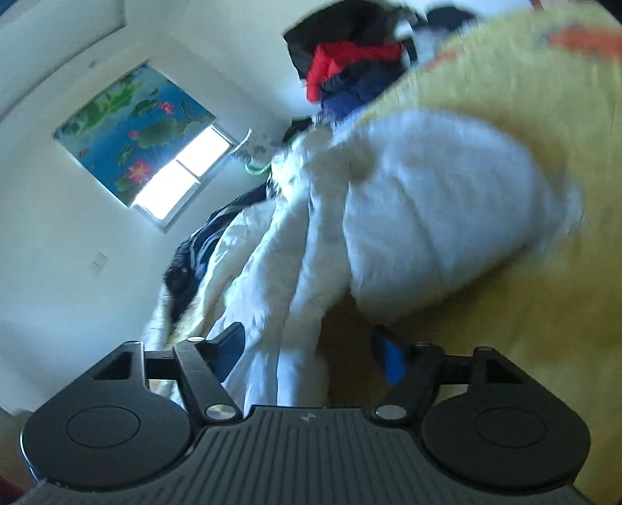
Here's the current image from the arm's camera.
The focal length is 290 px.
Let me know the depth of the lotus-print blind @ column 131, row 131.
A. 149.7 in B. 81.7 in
B
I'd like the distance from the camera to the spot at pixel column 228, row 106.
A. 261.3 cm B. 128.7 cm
A
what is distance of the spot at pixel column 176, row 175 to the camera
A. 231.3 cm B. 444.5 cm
A
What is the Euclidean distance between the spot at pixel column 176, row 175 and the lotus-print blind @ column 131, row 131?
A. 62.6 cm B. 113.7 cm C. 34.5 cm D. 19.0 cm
A
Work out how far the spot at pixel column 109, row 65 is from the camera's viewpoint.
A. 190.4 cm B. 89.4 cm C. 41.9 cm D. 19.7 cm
A
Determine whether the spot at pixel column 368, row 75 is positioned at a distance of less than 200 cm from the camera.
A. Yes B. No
A
